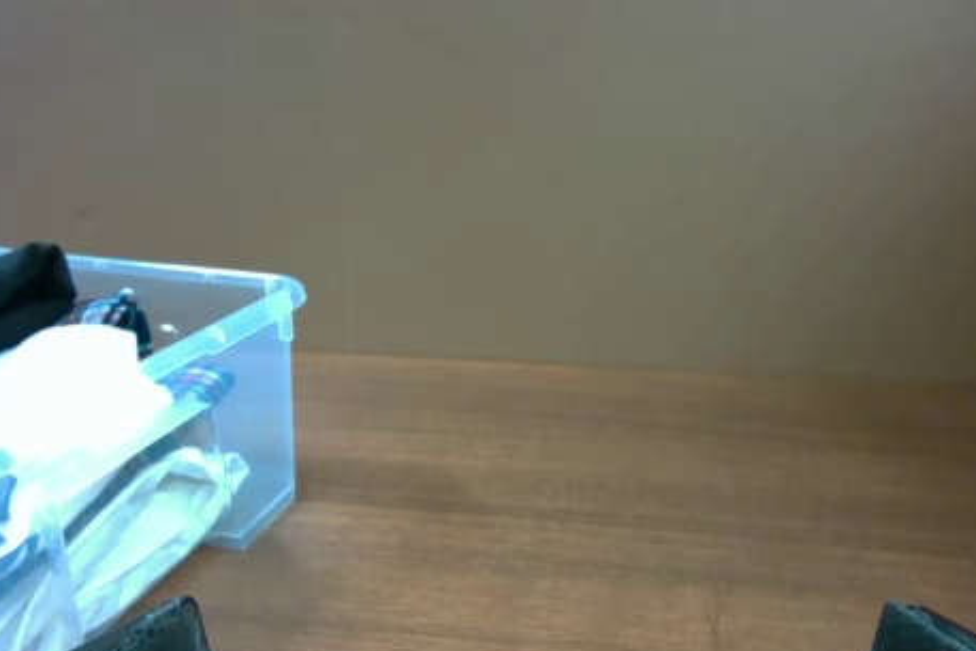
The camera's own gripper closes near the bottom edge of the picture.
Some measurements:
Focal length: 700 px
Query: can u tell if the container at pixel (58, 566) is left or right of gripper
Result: left
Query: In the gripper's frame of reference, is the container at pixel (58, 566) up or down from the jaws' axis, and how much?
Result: 11.9 cm down
